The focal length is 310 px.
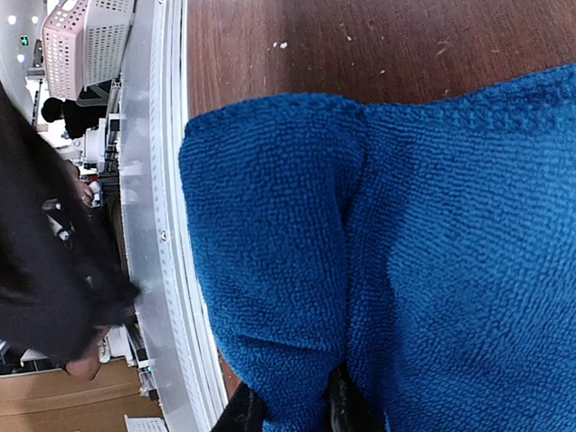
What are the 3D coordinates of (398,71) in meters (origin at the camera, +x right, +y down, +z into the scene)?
(0.031, -0.041, 0.076)

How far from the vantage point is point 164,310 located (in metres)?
0.348

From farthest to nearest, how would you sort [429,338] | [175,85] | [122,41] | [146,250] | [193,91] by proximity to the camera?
[122,41] → [146,250] → [175,85] → [193,91] → [429,338]

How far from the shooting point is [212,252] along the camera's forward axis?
0.247 feet

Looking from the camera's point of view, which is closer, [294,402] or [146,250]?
[294,402]

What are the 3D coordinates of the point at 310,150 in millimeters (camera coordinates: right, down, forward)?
(5, -15, 68)

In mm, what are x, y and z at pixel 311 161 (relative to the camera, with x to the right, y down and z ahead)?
(5, -12, 69)

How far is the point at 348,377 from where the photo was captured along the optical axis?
79 mm

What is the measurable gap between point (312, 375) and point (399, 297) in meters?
0.031

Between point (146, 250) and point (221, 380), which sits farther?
point (146, 250)

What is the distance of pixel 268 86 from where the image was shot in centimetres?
12.9

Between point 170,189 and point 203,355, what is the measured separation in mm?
153

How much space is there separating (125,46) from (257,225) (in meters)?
0.761

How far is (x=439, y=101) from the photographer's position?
64 millimetres

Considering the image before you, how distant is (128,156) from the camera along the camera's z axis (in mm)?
490

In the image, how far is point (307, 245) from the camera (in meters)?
0.071

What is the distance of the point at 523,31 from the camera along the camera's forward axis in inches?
1.80

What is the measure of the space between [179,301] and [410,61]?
271 millimetres

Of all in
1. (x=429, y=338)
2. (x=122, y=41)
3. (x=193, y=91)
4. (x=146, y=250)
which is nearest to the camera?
(x=429, y=338)

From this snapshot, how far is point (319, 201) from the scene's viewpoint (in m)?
0.070

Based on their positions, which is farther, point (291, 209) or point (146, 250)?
point (146, 250)

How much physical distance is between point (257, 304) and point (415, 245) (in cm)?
4.1
